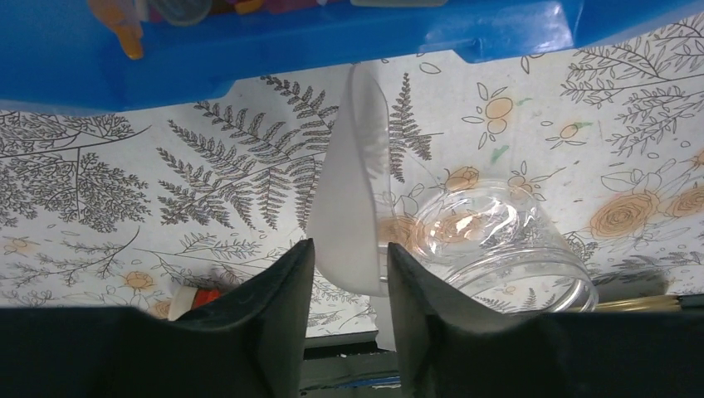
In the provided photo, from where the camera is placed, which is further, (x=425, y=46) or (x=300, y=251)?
(x=300, y=251)

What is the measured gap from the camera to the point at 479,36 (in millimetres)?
93

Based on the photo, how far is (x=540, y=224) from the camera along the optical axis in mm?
227

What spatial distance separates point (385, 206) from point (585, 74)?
0.380ft

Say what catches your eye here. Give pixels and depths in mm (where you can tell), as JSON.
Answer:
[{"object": "empty clear glass jar", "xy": [506, 249]}, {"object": "translucent white scoop", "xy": [353, 199], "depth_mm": 198}]

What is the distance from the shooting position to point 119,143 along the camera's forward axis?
17.1 cm

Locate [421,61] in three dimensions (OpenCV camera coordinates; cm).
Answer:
(2.9, -6.1, 15.3)

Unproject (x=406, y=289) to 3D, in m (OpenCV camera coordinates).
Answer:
(0.014, 0.023, 0.093)

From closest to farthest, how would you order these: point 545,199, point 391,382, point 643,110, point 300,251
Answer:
point 300,251
point 643,110
point 545,199
point 391,382

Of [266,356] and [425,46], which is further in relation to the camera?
[425,46]

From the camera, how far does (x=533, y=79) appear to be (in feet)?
0.529

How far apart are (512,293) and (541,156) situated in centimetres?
13.3

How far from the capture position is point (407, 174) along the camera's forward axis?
194 mm

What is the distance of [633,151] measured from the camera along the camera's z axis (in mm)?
192

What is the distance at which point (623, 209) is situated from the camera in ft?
0.730

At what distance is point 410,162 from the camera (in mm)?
189

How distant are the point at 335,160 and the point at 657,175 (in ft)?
0.614

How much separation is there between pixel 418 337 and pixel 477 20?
7.9 centimetres
